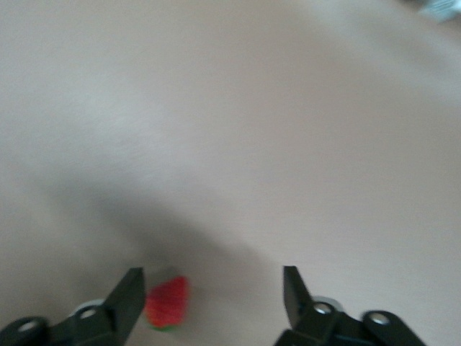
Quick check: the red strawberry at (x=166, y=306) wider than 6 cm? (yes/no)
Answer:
no
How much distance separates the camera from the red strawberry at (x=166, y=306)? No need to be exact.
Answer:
around 20 cm
